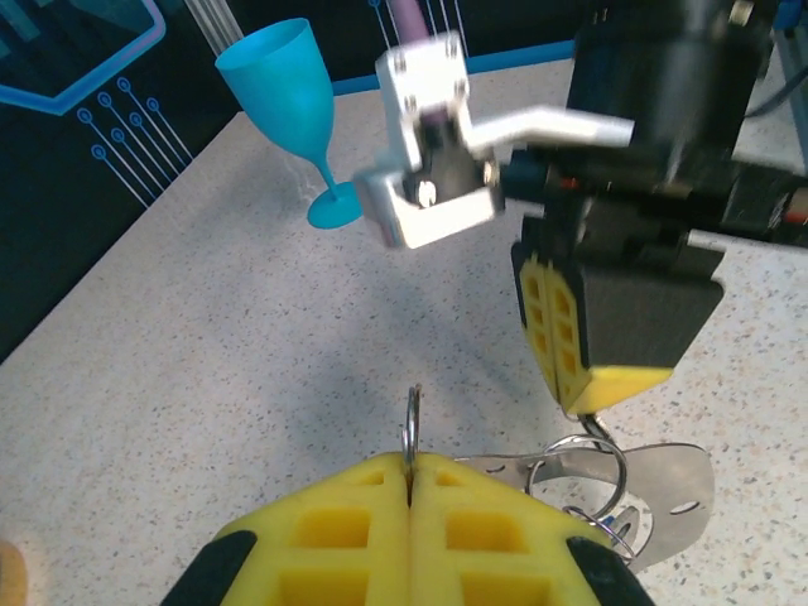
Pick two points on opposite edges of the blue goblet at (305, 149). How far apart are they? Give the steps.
Actual size: about 18.3 cm
Opposite edges: (256, 30), (338, 226)
Size in the image = sqrt((338 - 256)^2 + (226 - 30)^2) = 212 px
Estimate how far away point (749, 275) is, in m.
0.30
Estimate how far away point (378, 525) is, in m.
0.07
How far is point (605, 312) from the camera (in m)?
0.16
